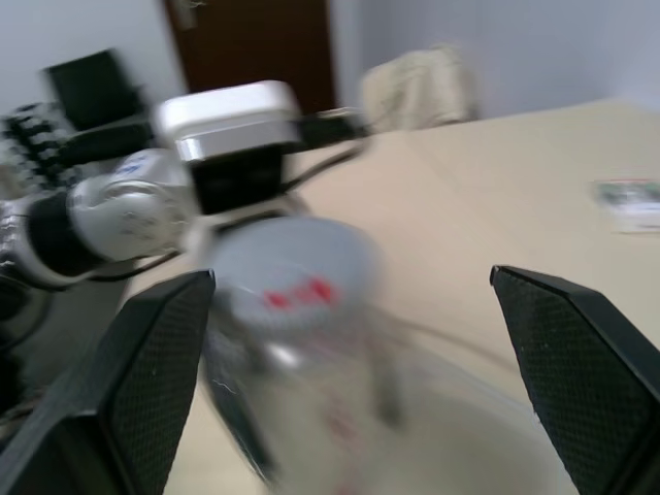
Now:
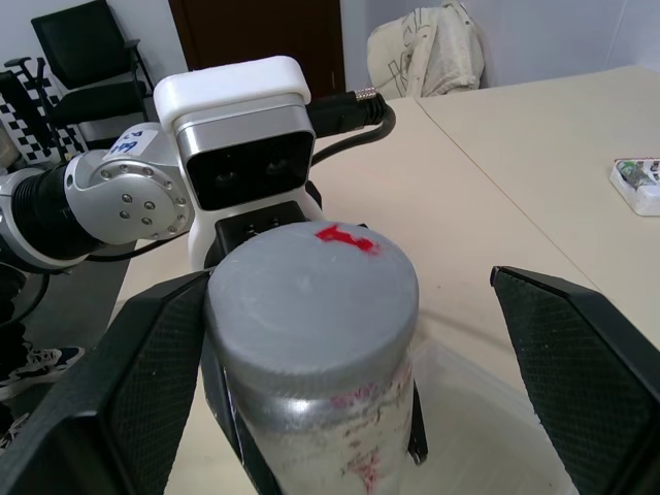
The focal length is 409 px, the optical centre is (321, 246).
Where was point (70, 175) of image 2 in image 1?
[79, 195]
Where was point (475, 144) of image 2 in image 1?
[464, 172]
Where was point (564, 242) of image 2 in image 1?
[550, 259]
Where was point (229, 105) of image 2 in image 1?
[226, 119]
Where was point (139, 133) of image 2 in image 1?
[143, 157]
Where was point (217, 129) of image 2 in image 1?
[213, 139]
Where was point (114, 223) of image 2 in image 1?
[118, 239]
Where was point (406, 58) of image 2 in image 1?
[399, 96]
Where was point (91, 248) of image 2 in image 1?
[94, 265]
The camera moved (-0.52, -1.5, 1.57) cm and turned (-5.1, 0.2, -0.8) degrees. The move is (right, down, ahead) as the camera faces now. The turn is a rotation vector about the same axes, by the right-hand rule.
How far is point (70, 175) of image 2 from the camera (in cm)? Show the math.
In image 1: (79, 195)
Lens distortion: small
Without the rotation = (79, 195) rotated by (5.1, -0.2, 0.8) degrees = (74, 154)
Parallax in y = 154 - 175 = -21 px
Pixels from centre = 154 - 246 = -92 px
Depth = (focal length · move down - pixels from centre · move ahead) / parallax = (409 · (-1.5) - (-92) · 1.57) / (-21) = (-613.5 - (-144.44)) / (-21) = -469.06 / (-21) = 22.3 cm
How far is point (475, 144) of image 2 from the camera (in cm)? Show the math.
In image 1: (464, 172)
Lens distortion: small
Without the rotation = (464, 172) rotated by (5.1, -0.2, 0.8) degrees = (467, 136)
Parallax in x = 467 - 475 = -8 px, too small to triangulate
Estimated depth ≈ 52.4 cm
